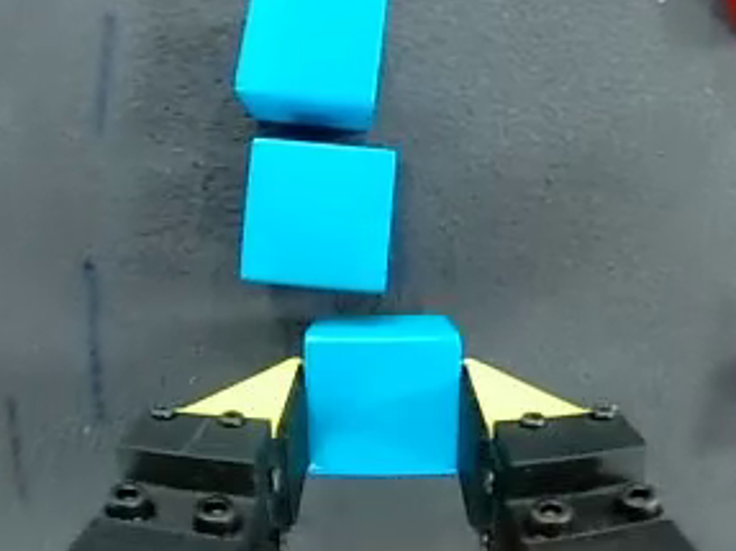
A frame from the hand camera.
the spot at pixel (108, 306) camera depth ... 13.7 cm
the spot at pixel (350, 260) camera depth ... 11.0 cm
the spot at pixel (98, 247) camera depth ... 13.6 cm
